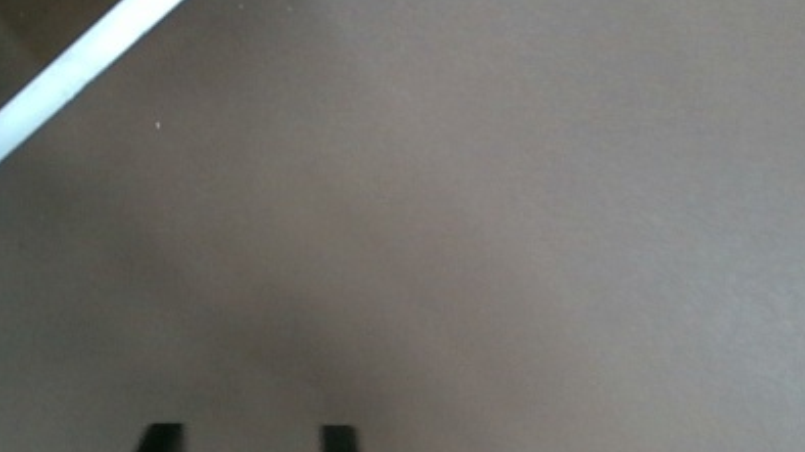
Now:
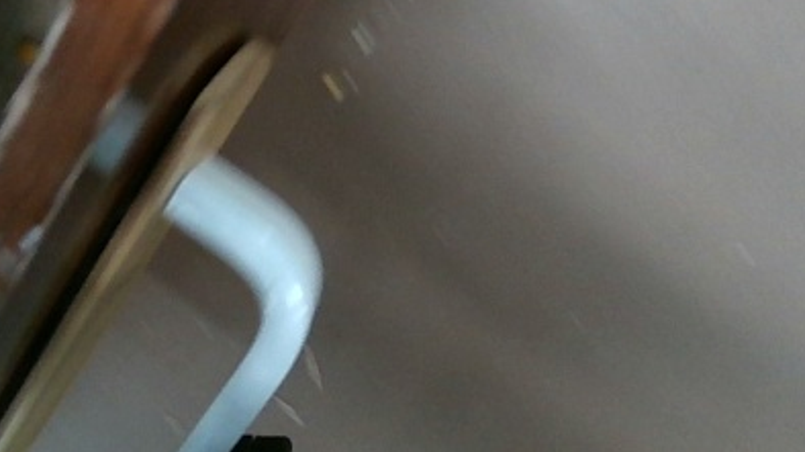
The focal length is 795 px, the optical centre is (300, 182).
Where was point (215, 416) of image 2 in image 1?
moved
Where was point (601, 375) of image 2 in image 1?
out of view
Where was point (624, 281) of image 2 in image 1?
out of view
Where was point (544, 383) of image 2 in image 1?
out of view
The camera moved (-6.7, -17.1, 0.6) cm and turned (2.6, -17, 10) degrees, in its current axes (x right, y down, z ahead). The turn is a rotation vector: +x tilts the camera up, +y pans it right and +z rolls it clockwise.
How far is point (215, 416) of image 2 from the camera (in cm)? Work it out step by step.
Same point in image 1: it moved, so can't triangulate
Estimated depth ≈ 15.1 cm
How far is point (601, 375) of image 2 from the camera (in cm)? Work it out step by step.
Same point in image 1: out of view, so can't triangulate
Estimated depth ≈ 27.4 cm
